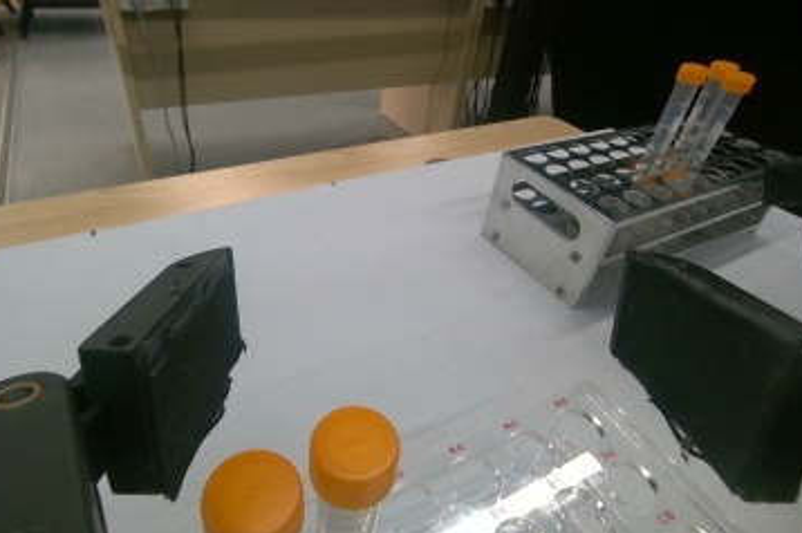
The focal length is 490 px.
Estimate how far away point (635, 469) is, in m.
0.167
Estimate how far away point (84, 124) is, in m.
2.097
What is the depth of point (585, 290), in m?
0.330
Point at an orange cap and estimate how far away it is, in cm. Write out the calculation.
Pixel: (252, 496)
Edge pixels: (202, 493), (301, 493)
Apparent size = 301 - 202 = 99 px
Real size: about 2.0 cm
Distance from the camera = focal length * real size / apparent size = 490 * 2.0 / 99 = 9.9 cm
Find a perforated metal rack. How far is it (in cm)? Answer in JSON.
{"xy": [579, 209], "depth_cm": 31.2}
